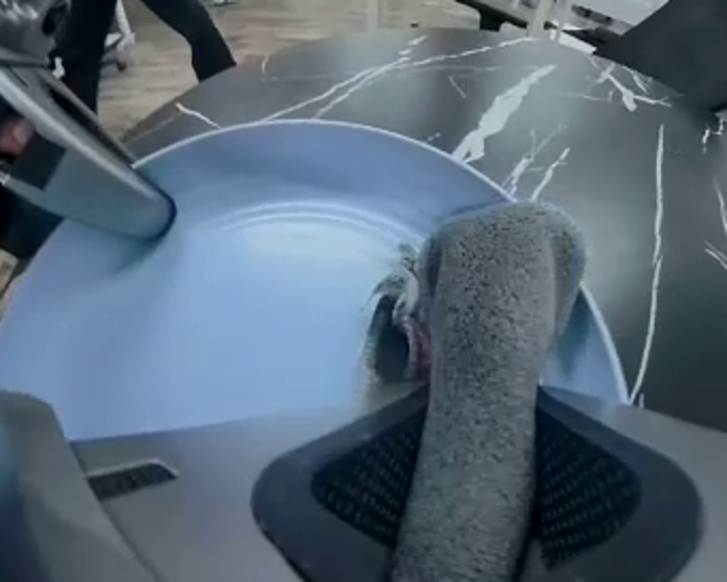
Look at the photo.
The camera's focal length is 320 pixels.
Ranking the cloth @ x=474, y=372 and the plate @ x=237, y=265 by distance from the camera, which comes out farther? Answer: My answer is the plate.
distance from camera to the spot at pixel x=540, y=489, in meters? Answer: It's 0.081 m away.
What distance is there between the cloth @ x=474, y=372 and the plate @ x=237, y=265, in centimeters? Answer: I get 12.3 cm.
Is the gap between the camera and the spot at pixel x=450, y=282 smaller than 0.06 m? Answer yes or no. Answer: No
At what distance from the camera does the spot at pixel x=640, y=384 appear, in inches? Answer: Looks like 4.5 in.
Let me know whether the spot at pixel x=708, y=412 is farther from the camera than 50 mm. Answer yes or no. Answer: Yes
